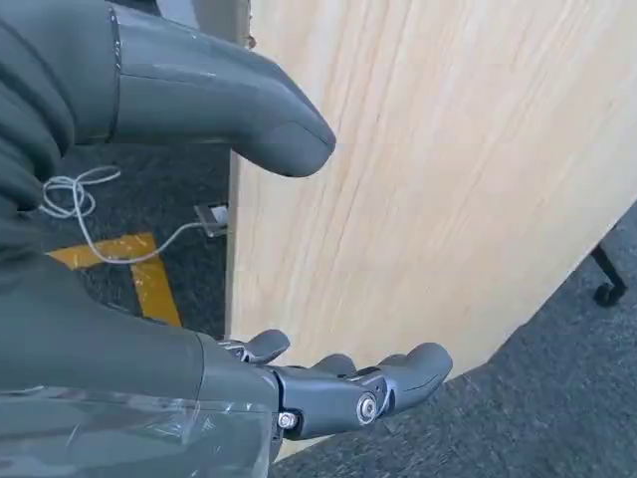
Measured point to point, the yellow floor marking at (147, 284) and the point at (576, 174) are 74.8 centimeters apart.
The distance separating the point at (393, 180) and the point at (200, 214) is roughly 75.5 centimeters.
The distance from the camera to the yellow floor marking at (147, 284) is 85.2 centimeters.
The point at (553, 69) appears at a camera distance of 29.4 centimeters.
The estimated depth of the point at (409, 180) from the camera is 31.3 centimeters.
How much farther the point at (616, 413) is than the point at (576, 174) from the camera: 38.0 centimeters.
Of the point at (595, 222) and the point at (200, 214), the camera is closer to the point at (595, 222).
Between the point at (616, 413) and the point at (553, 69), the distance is 80.0 centimeters.
